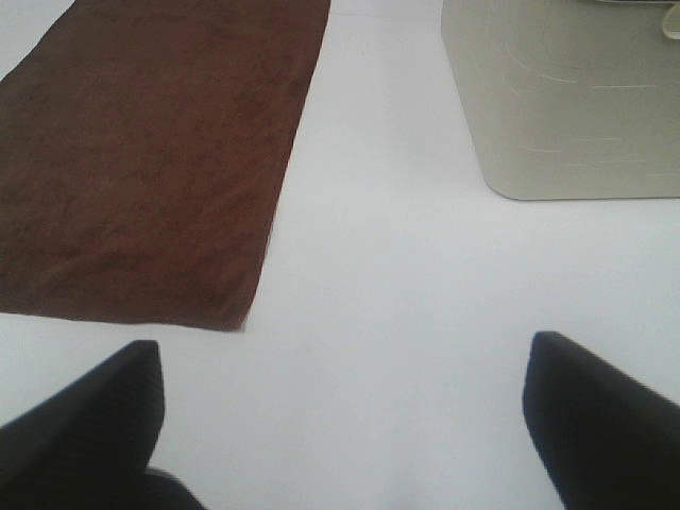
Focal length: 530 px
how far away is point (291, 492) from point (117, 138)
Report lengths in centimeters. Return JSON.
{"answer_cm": 37.3}
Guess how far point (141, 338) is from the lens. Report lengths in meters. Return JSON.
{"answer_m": 0.408}
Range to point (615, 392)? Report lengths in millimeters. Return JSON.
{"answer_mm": 90}
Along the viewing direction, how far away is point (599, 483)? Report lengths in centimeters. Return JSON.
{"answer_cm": 9.2}
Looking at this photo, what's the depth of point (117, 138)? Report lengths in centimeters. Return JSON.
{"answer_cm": 52.9}
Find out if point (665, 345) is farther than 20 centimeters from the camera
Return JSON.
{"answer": true}
